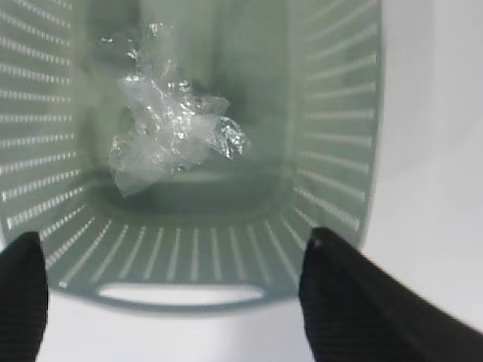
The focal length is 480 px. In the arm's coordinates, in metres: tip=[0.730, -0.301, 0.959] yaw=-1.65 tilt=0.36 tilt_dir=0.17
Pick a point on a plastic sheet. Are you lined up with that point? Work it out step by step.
Plastic sheet: at (169, 131)
Spot straight below the gripper: (191, 163)
Error right in the image ~ -0.013 m
Error up in the image ~ 0.019 m
Image right, in the arm's axes = (cos(yaw), sin(yaw)) = (cos(-1.65), sin(-1.65)) = (-0.079, -0.997)
Image up, in the arm's axes = (-sin(yaw), cos(yaw)) = (0.997, -0.079)
Move = error right * image right + error up * image up = -0.013 * (-0.079, -0.997) + 0.019 * (0.997, -0.079) = (0.020, 0.011) m
New position = tip + move = (0.730, -0.301) + (0.020, 0.011) = (0.750, -0.290) m
Distance to move = sqrt(0.020**2 + 0.011**2) = 0.023 m
Lined up (within 0.02 m)? 0.023 >= 0.02, so no
